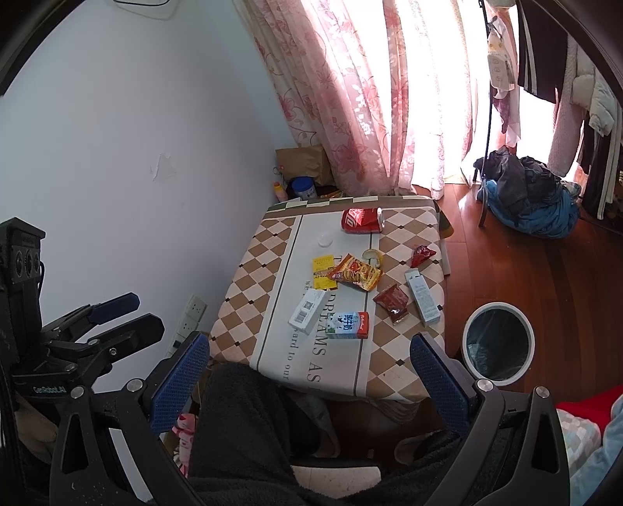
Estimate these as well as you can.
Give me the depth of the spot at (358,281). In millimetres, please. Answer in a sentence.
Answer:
Its depth is about 542 mm.
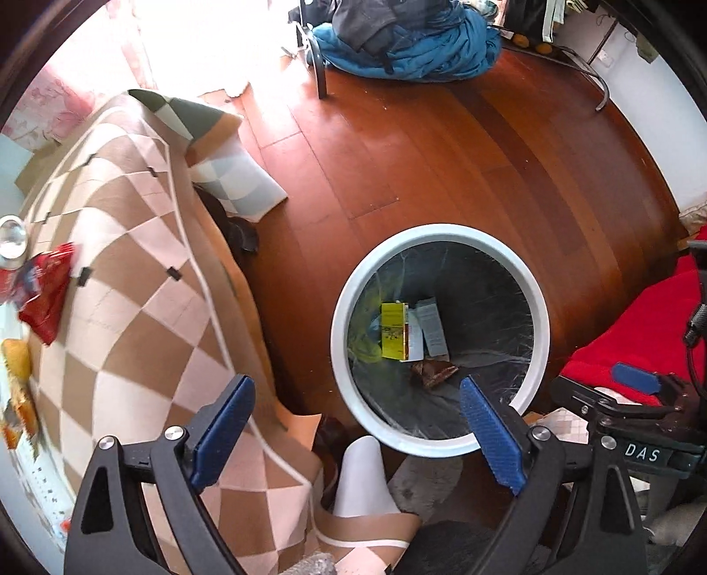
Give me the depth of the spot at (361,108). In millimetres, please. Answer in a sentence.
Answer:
Its depth is about 625 mm.
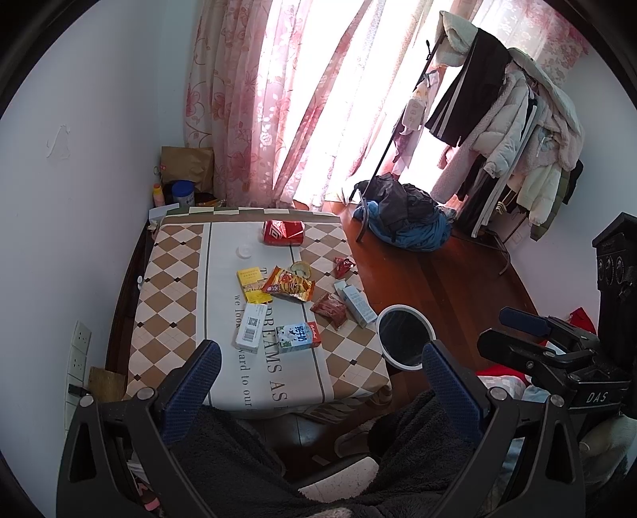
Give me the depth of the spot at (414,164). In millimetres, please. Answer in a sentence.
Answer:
Its depth is about 1445 mm.
